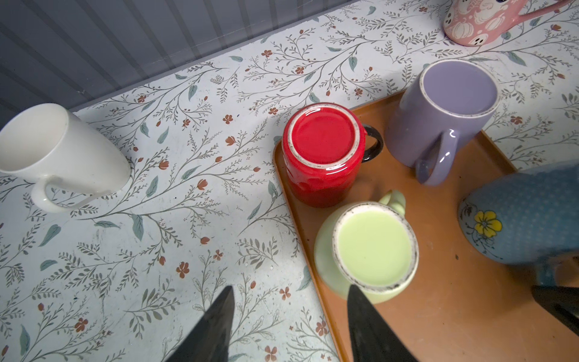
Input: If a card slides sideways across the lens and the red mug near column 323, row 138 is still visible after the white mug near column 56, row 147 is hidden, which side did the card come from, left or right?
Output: left
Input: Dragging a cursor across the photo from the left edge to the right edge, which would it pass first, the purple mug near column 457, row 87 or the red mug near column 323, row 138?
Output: the red mug
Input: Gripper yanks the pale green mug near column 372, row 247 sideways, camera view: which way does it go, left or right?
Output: left
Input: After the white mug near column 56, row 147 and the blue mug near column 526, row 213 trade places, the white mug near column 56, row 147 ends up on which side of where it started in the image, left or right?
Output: right
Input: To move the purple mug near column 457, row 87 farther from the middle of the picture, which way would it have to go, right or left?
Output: right
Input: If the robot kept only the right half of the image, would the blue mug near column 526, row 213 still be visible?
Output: yes
